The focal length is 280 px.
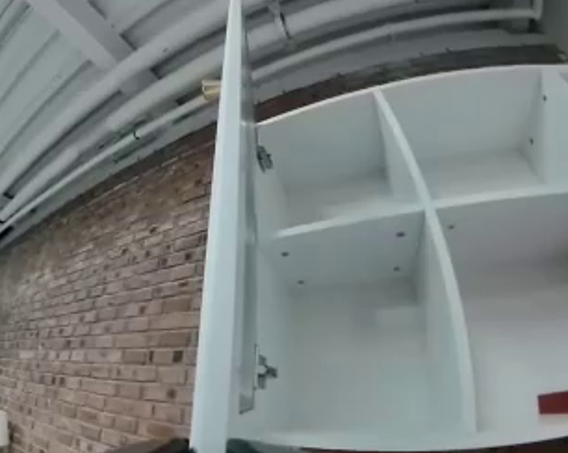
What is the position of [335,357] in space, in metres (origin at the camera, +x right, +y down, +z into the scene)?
(0.117, 0.265, 0.554)

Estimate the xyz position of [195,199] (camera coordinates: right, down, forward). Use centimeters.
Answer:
(-33.7, -11.5, 108.1)

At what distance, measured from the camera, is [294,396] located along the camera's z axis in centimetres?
52.5

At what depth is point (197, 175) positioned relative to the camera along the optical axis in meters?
1.162

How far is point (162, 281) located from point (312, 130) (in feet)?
2.217

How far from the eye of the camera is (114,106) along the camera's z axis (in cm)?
141.9

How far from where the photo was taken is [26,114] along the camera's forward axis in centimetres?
138.1

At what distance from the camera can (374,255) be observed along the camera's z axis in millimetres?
528

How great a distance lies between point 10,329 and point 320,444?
198.7 cm

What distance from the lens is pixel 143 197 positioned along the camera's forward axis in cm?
123.3

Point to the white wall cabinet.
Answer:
(479, 292)

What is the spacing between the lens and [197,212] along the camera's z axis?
1035 mm

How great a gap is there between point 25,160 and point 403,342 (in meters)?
1.948

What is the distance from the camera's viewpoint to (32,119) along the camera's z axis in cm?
142.3

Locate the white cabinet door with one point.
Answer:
(229, 236)

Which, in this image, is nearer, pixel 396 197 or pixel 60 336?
pixel 396 197

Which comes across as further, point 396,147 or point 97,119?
point 97,119

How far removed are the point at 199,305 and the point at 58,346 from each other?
802mm

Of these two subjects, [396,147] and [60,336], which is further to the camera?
[60,336]
